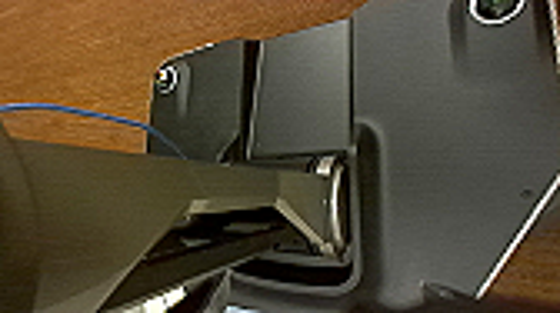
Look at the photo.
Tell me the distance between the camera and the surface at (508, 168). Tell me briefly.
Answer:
13.5 inches.
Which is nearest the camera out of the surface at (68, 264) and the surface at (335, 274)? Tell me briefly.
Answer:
The surface at (68, 264) is closest.
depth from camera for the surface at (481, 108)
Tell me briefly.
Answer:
It's 14.4 inches away.
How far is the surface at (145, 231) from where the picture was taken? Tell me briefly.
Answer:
Around 5.8 inches.
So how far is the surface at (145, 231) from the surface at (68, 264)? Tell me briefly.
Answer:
1.4 inches
